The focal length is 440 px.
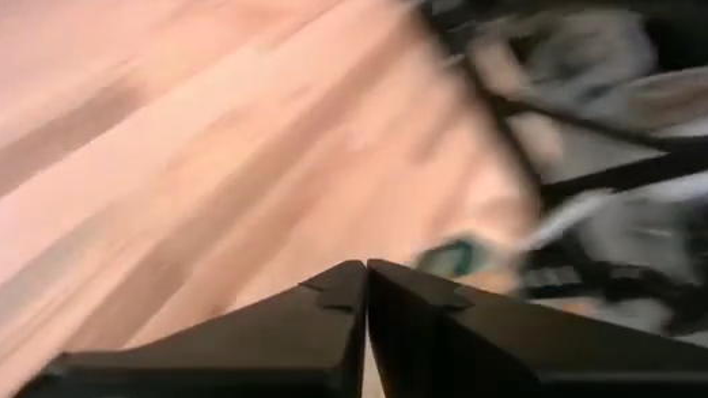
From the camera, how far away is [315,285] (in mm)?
82

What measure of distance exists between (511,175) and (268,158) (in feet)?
1.717

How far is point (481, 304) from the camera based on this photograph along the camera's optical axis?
0.233 feet

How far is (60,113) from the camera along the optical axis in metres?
0.328

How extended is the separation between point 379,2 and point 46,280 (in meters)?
0.586

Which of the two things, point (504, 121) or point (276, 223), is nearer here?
point (276, 223)

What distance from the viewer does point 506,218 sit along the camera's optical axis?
771mm

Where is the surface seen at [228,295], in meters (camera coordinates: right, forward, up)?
(-0.112, 0.386, -0.086)

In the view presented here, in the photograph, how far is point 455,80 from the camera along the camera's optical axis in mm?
767

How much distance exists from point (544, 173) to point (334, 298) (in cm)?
81.1

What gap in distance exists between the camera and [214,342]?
49 millimetres

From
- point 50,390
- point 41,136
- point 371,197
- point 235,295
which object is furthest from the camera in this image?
point 371,197

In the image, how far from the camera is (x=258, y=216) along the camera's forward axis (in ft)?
1.410

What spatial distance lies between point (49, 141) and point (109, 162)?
1.73 inches

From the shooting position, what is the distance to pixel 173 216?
370mm

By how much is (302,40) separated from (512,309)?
1.711 feet

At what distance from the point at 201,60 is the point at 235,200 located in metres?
0.146

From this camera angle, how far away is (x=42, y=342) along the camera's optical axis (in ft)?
0.930

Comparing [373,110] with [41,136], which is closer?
[41,136]

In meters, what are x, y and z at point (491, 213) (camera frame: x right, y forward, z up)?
(0.223, 0.738, -0.025)

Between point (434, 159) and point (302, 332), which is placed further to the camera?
point (434, 159)

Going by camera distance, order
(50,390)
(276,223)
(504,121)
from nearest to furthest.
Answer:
(50,390) < (276,223) < (504,121)

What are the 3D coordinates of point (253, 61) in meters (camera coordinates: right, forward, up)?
(-0.110, 0.476, 0.149)
